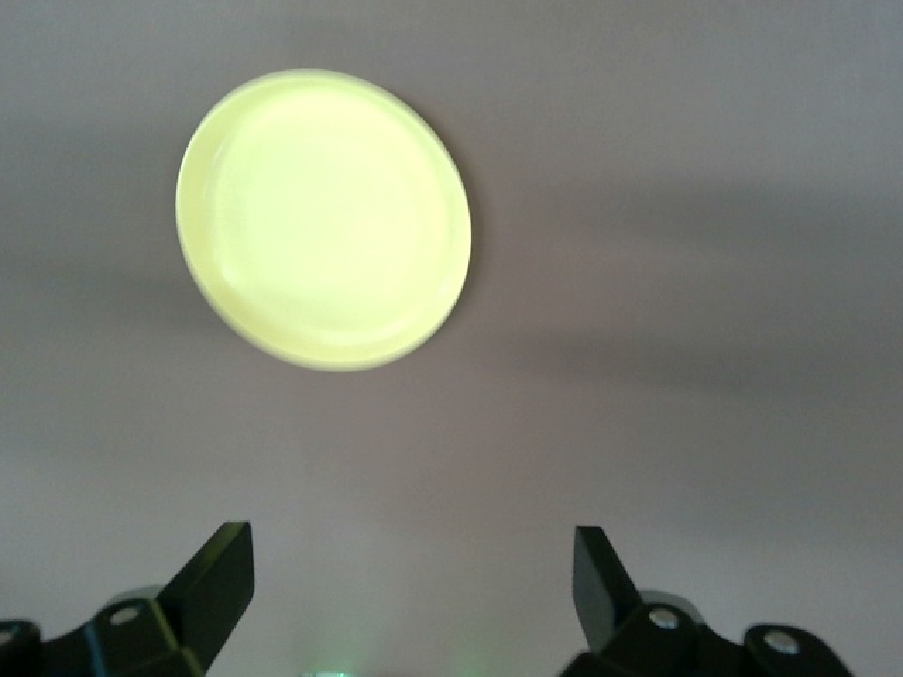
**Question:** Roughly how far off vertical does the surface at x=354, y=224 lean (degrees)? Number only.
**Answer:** 89

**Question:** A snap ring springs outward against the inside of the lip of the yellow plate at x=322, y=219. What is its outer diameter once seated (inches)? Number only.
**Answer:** 7

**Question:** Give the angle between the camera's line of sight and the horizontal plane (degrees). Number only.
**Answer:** 64

